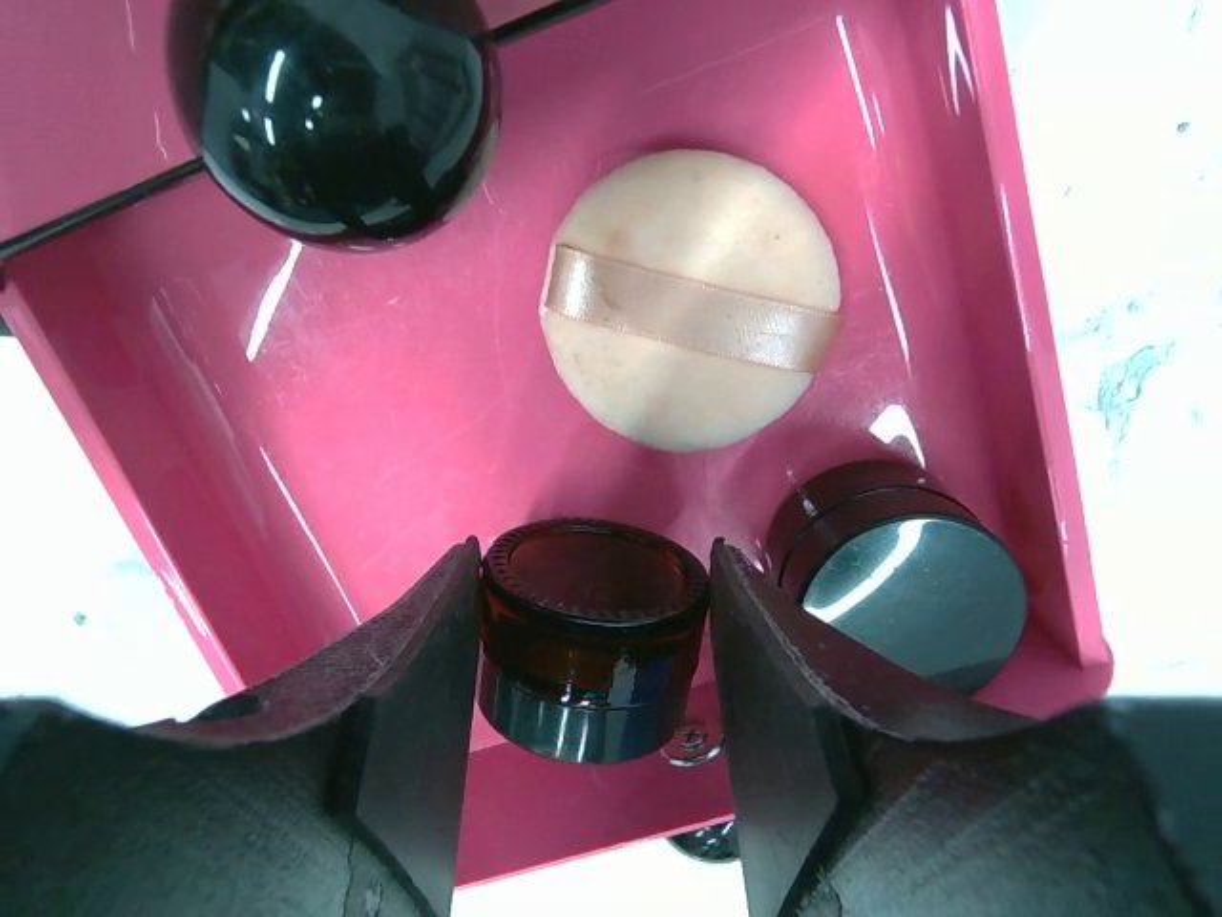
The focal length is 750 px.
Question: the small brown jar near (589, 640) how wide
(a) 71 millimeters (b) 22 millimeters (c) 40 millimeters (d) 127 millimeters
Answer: c

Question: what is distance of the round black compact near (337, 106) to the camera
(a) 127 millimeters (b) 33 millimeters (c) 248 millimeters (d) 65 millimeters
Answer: d

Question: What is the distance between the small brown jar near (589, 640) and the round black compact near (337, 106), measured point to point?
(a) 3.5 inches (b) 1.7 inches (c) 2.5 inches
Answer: a

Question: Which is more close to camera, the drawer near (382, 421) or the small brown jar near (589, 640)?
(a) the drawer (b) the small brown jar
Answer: b

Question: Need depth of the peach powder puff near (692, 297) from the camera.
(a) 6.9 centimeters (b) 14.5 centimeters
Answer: b

